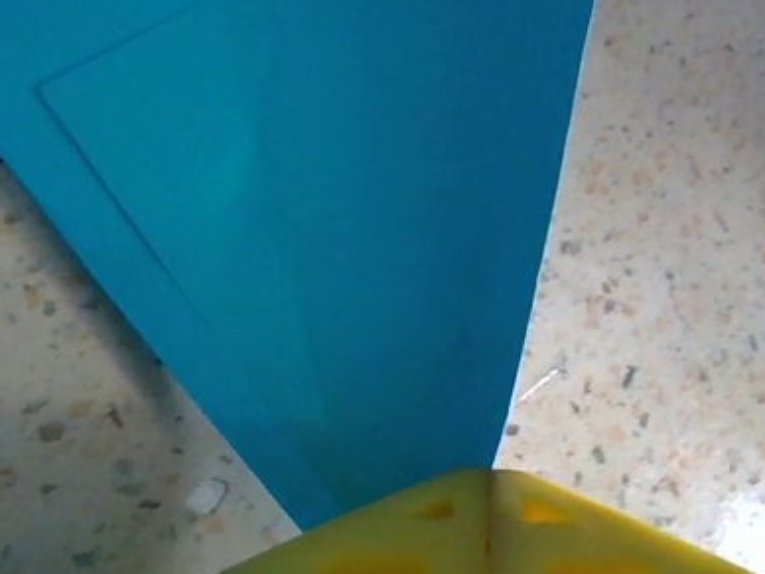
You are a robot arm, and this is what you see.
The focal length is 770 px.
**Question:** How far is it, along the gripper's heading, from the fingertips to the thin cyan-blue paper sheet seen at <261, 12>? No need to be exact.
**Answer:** 4 centimeters

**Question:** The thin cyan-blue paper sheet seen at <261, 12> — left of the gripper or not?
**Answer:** yes

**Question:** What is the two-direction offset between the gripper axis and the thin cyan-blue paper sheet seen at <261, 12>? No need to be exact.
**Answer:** 3 centimeters left; 5 centimeters up

